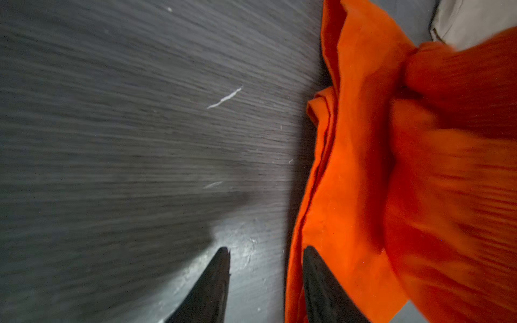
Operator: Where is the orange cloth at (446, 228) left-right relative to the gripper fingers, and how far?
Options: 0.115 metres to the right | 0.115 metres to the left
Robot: 0.115 metres to the right
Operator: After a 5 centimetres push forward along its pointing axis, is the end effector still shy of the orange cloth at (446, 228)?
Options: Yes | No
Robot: No
